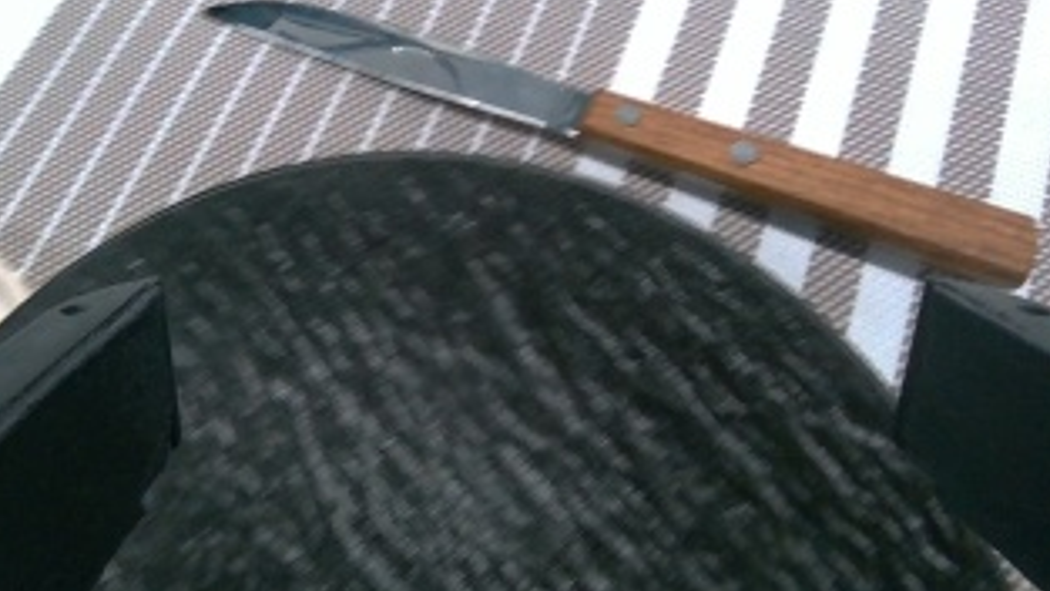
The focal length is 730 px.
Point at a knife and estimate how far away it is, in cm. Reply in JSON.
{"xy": [977, 240], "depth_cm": 14.9}
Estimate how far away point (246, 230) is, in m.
0.150
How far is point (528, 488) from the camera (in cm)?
13.5
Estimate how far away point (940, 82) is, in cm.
17.5
